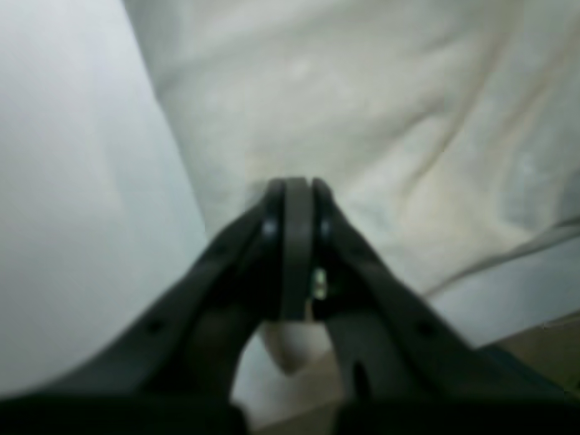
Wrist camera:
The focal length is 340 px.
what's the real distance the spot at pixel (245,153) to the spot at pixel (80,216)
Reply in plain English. The spot at pixel (245,153) and the spot at pixel (80,216) are 6.8 centimeters apart.
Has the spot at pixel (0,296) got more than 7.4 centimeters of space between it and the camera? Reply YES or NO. YES
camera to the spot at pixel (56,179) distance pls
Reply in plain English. The estimated depth of the spot at pixel (56,179) from the camera is 12.7 centimeters.
